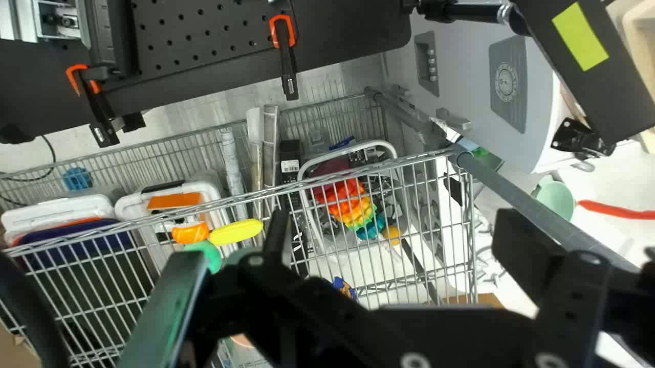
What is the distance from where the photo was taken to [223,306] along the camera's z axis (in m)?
0.112

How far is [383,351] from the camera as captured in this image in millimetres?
71

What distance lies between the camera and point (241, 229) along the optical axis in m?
0.628

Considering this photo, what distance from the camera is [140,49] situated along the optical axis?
488mm

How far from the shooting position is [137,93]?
0.513 m

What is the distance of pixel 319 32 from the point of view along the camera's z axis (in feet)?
1.663

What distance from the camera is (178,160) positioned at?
4.156 feet

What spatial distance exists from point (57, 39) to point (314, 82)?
30.85 inches

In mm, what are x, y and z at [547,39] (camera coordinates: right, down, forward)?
(130, -87, 223)

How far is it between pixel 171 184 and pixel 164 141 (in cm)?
22.1

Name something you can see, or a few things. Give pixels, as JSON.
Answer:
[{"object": "bowl", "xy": [553, 200]}]

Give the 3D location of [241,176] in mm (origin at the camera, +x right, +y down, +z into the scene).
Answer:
(-287, -29, 1251)

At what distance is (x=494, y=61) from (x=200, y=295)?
605 mm

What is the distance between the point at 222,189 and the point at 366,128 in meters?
0.519

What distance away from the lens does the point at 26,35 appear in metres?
0.449

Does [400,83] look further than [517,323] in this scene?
Yes

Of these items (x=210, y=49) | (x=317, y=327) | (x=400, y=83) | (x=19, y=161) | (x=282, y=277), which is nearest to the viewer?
(x=317, y=327)

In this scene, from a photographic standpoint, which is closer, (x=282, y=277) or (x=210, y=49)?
(x=282, y=277)
